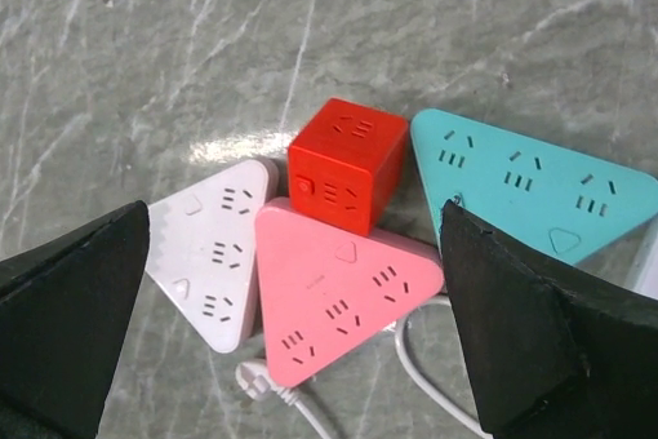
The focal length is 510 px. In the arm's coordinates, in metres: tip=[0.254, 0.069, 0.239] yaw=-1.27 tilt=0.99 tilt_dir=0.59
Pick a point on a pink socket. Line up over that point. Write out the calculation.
Pink socket: at (345, 287)
Going straight down, the gripper lands at: (422, 198)
Gap right in the image ≈ -0.054 m
Gap up in the image ≈ -0.061 m
Image right, in the arm's axes = (cos(yaw), sin(yaw)) = (cos(-1.27), sin(-1.27)) = (0.296, -0.955)
Image up, in the arm's axes = (-sin(yaw), cos(yaw)) = (0.955, 0.296)
Move = gap right × image right + gap up × image up = -0.054 × (0.296, -0.955) + (-0.061) × (0.955, 0.296) = (-0.074, 0.034) m
New position = tip + move = (0.254, 0.069) + (-0.074, 0.034) = (0.180, 0.103) m
Length of the move = √((-0.074)² + 0.034²) = 0.081 m
Lined up before moving (within 0.02 m)? 0.081 ≥ 0.02, so no
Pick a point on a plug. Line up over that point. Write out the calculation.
Plug: at (254, 378)
Going straight down, the gripper lands at: (422, 198)
Gap right in the image ≈ -0.132 m
Gap up in the image ≈ -0.138 m
Image right, in the arm's axes = (cos(yaw), sin(yaw)) = (cos(-1.27), sin(-1.27)) = (0.296, -0.955)
Image up, in the arm's axes = (-sin(yaw), cos(yaw)) = (0.955, 0.296)
Move = gap right × image right + gap up × image up = -0.132 × (0.296, -0.955) + (-0.138) × (0.955, 0.296) = (-0.171, 0.085) m
New position = tip + move = (0.254, 0.069) + (-0.171, 0.085) = (0.083, 0.154) m
Length of the move = √((-0.171)² + 0.085²) = 0.191 m
Lined up before moving (within 0.02 m)? 0.191 ≥ 0.02, so no
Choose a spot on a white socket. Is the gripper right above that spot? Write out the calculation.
White socket: at (210, 253)
Going straight down, the gripper lands at: (422, 198)
Gap right in the image ≈ -0.161 m
Gap up in the image ≈ -0.043 m
Image right, in the arm's axes = (cos(yaw), sin(yaw)) = (cos(-1.27), sin(-1.27)) = (0.296, -0.955)
Image up, in the arm's axes = (-sin(yaw), cos(yaw)) = (0.955, 0.296)
Move = gap right × image right + gap up × image up = -0.161 × (0.296, -0.955) + (-0.043) × (0.955, 0.296) = (-0.089, 0.141) m
New position = tip + move = (0.254, 0.069) + (-0.089, 0.141) = (0.165, 0.210) m
Length of the move = √((-0.089)² + 0.141²) = 0.167 m
Lined up (within 0.02 m)? 0.167 ≥ 0.02, so no
